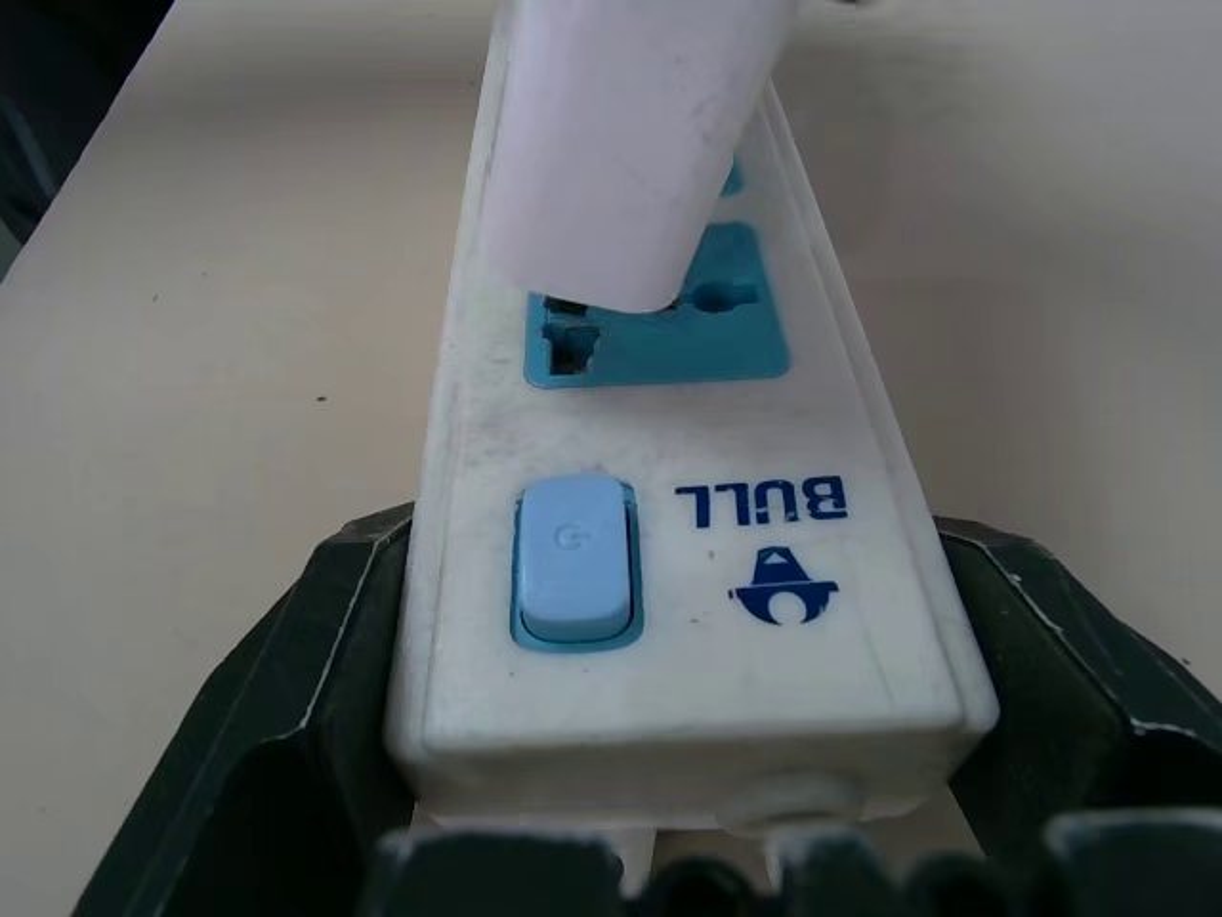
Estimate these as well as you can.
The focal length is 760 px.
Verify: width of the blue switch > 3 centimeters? No
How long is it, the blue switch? About 1.8 centimeters
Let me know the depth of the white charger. About 6.7 centimeters
